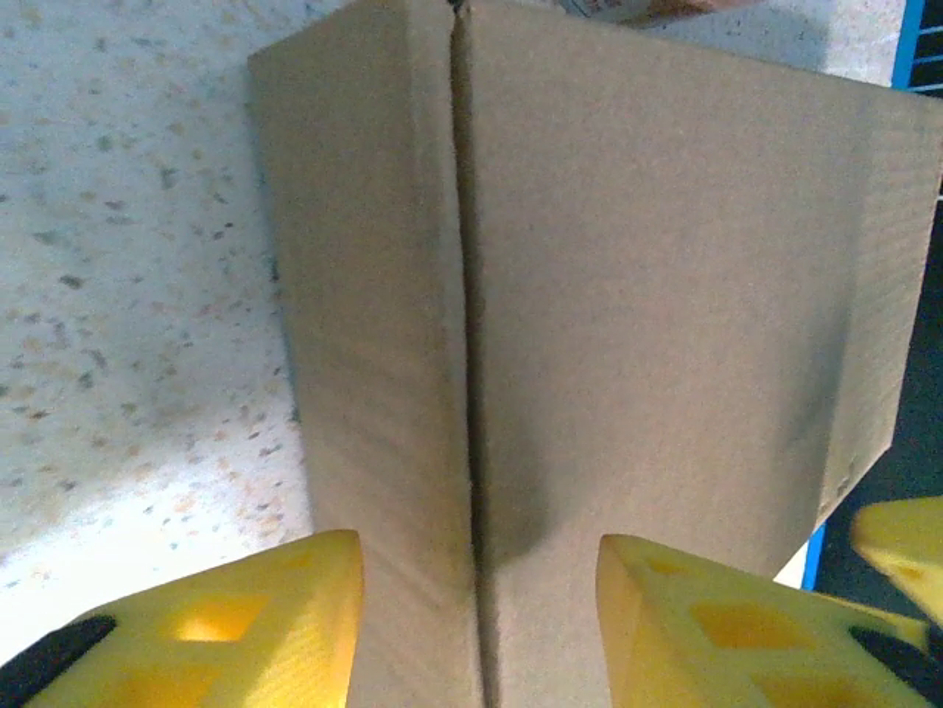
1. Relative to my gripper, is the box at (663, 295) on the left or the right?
Right.
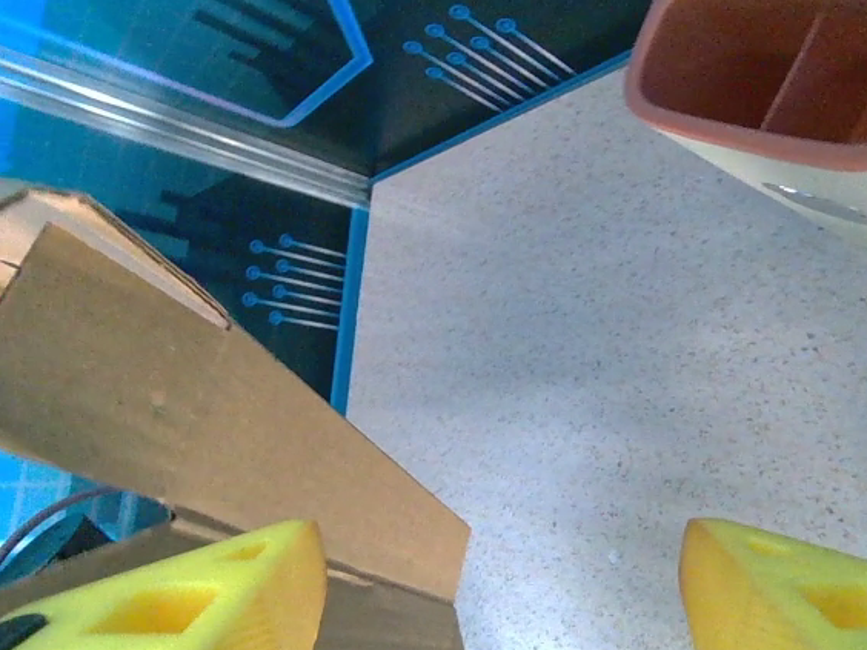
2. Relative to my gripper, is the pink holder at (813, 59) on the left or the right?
Right.
